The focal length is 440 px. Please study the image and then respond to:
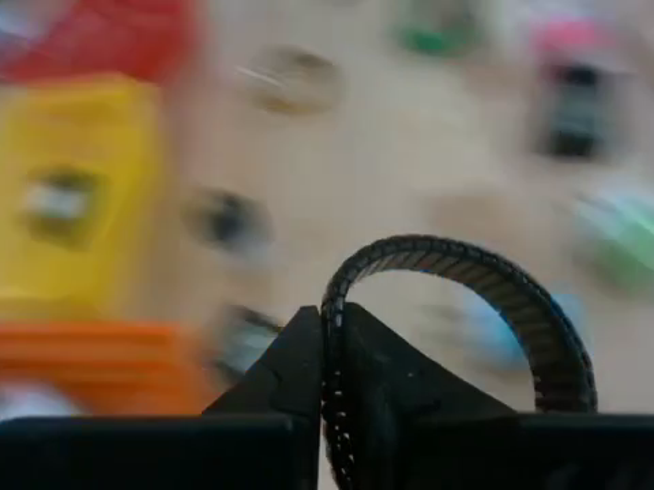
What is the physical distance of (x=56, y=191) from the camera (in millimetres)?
252

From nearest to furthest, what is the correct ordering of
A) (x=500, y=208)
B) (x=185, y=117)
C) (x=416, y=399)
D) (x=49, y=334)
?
(x=416, y=399) → (x=49, y=334) → (x=500, y=208) → (x=185, y=117)

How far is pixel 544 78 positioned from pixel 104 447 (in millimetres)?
332

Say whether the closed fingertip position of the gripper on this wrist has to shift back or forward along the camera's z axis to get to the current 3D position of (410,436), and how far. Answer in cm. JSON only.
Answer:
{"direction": "back", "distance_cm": 5.2}

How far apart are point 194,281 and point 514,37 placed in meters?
0.28

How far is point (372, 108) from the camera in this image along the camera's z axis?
0.30m

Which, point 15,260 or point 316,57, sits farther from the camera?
point 316,57

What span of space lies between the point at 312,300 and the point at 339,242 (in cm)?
3.8

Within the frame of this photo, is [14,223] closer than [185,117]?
Yes

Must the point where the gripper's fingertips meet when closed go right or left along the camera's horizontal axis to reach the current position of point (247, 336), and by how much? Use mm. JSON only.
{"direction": "left", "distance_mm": 40}

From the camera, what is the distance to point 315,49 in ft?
1.15

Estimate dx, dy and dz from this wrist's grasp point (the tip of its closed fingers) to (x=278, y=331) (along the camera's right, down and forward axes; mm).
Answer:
(-25, 21, 101)

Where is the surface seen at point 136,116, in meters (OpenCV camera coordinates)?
(-0.113, -0.076, 0.253)

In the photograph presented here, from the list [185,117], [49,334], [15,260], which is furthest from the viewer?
[185,117]

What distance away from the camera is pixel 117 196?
23.6 centimetres

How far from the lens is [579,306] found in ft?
0.69

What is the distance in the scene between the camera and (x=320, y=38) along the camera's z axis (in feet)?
1.18

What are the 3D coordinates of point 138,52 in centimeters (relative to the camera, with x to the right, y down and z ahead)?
(-13.7, -14.0, 31.0)

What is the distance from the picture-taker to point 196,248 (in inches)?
10.16

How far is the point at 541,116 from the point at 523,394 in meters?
0.17

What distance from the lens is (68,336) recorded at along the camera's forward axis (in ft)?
0.57

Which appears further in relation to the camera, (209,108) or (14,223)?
(209,108)

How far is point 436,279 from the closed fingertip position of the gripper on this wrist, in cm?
12.9

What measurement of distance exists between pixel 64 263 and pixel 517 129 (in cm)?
29.0

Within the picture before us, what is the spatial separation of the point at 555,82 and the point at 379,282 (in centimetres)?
17.4

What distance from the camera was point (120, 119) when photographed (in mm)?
283

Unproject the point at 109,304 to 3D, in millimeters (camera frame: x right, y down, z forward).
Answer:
(-121, 33, 235)
